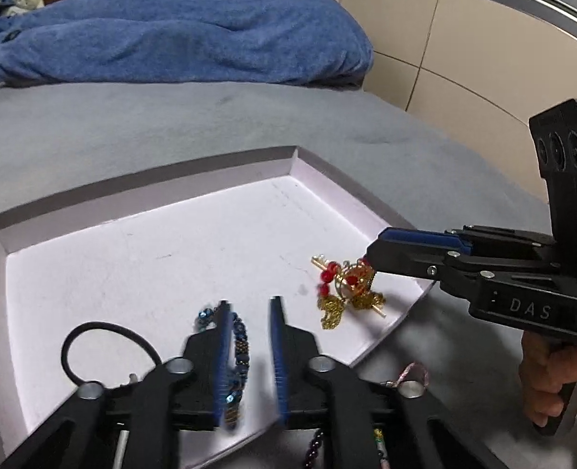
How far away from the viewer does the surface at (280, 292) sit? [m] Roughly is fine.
About 0.19 m.
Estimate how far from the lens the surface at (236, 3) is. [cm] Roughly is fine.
I'd say 78 cm.
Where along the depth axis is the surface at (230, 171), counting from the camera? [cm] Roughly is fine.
26 cm from the camera.
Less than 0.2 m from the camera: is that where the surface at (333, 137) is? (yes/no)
no
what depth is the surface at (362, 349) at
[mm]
Around 170 mm.
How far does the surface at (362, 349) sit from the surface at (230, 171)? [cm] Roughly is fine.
~18 cm
